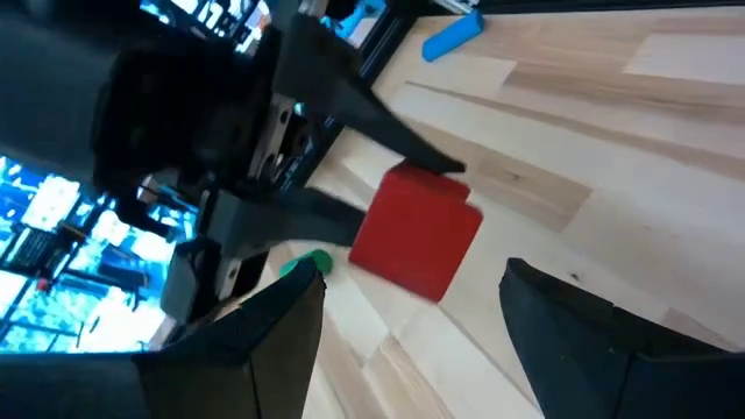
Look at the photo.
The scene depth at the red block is 10.3 centimetres.
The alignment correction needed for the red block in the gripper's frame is 0.2 centimetres right and 1.7 centimetres up.
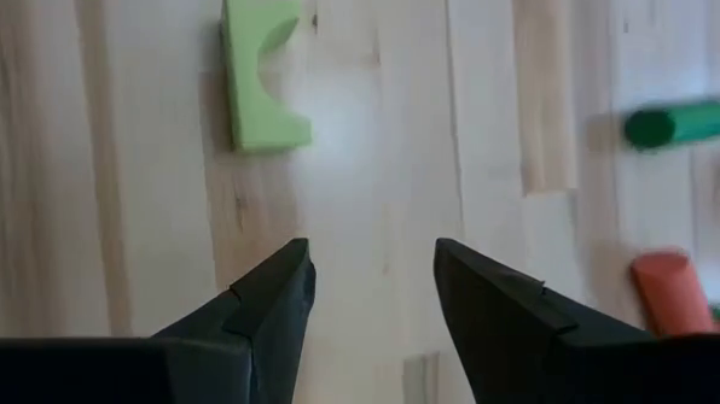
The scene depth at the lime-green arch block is 15.0 centimetres.
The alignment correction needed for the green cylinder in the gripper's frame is 18.7 centimetres right and 0.7 centimetres up.
